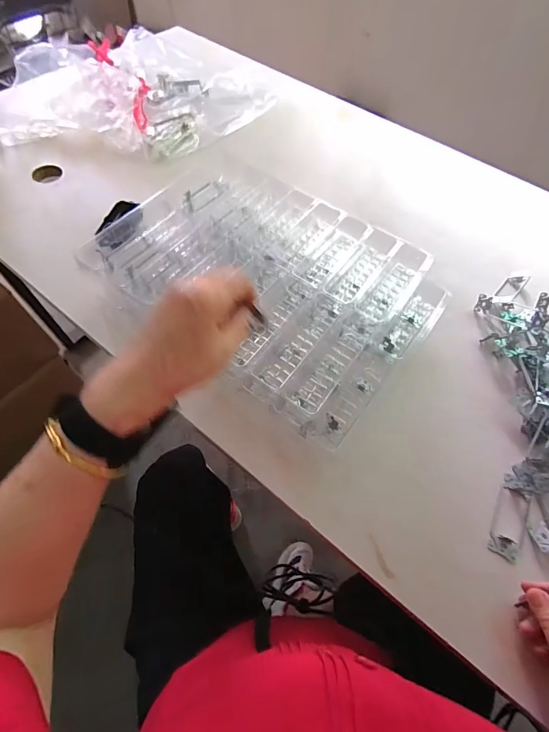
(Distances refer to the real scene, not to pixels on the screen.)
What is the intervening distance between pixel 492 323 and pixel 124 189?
0.75 meters

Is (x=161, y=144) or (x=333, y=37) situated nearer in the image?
(x=161, y=144)

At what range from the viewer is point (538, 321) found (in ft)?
1.85

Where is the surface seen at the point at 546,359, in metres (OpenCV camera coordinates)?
(0.403, -0.010, 0.526)

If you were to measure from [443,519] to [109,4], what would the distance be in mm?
2850

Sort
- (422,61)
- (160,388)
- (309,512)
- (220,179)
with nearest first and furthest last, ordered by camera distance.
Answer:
(160,388), (309,512), (220,179), (422,61)

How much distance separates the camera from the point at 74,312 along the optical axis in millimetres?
569

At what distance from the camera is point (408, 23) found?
1.39 metres

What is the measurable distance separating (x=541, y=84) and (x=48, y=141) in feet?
5.54

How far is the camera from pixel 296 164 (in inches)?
31.13

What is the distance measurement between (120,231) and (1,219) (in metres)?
0.29

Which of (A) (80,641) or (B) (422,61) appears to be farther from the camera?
(B) (422,61)

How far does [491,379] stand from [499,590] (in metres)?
0.29

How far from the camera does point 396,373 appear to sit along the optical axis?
0.52 metres

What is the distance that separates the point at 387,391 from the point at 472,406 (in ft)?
0.45

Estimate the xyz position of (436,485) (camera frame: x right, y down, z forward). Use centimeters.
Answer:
(21.8, 16.1, 47.9)

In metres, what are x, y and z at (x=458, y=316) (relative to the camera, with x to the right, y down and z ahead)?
(0.302, -0.081, 0.581)

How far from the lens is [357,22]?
4.789 feet

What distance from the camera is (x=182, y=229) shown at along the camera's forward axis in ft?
1.88

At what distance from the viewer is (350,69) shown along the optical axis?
62.88 inches

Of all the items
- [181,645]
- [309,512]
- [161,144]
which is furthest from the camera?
[161,144]

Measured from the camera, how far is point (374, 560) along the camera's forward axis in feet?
1.40

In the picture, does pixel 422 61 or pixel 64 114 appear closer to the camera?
pixel 64 114
